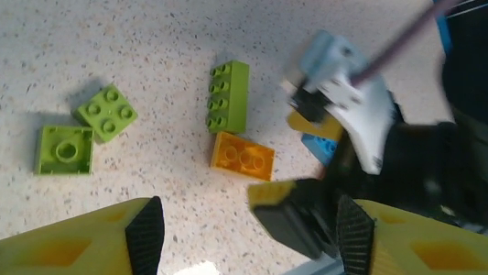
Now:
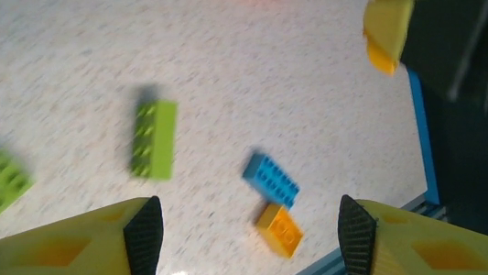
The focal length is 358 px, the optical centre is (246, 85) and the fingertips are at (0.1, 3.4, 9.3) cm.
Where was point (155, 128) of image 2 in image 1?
[230, 85]
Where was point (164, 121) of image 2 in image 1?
[237, 79]
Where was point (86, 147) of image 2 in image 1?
[172, 95]
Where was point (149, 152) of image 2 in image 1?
[226, 106]
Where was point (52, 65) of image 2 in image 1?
[144, 24]
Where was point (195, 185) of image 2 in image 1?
[262, 142]
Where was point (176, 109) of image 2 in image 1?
[247, 69]
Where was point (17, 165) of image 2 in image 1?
[124, 100]
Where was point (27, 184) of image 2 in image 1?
[132, 116]
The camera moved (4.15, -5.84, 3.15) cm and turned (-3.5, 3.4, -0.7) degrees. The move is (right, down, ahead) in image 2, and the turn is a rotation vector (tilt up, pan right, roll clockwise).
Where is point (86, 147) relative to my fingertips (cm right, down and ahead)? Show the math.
Same point in image 1: (172, 95)
Lens distortion: small
With the camera's turn undone = (172, 95) rotated by (3.5, -3.4, 0.7) degrees = (150, 72)
Parallax in y = 72 - 147 = -75 px
Pixels from centre = 72 - 85 = -13 px
Depth = (focal length * move down - pixels from centre * move ahead) / parallax = (358 * (-5.84) - (-13) * 3.15) / (-75) = (-2090.72 - (-40.95)) / (-75) = -2049.77 / (-75) = 27.3 cm
Right of the camera = (x - centre x) * depth / focal length = (86 - 246) * 27.3 / 358 = -12.2 cm
Down from the camera = (y - centre y) * depth / focal length = (147 - 85) * 27.3 / 358 = 4.7 cm
From the fingertips = (right, down, depth) - fingertips = (-12.2, 4.7, 27.3) - (0.1, 3.4, 9.3) = (-12.3, 1.3, 18.0) cm
If I closed now, would that point be between the fingertips? no
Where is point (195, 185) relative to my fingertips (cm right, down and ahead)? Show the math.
Same point in image 1: (262, 142)
Lens distortion: small
With the camera's turn undone = (262, 142) rotated by (3.5, -3.4, 0.7) degrees = (240, 120)
Parallax in y = 120 - 185 = -65 px
Pixels from centre = 120 - 85 = 35 px
Depth = (focal length * move down - pixels from centre * move ahead) / parallax = (358 * (-5.84) - 35 * 3.15) / (-65) = (-2090.72 - 110.25) / (-65) = -2200.97 / (-65) = 33.9 cm
Right of the camera = (x - centre x) * depth / focal length = (195 - 246) * 33.9 / 358 = -4.8 cm
Down from the camera = (y - centre y) * depth / focal length = (185 - 85) * 33.9 / 358 = 9.5 cm
From the fingertips = (right, down, depth) - fingertips = (-4.8, 9.5, 33.9) - (0.1, 3.4, 9.3) = (-4.9, 6.1, 24.6) cm
If I closed now, would that point be between the fingertips? no
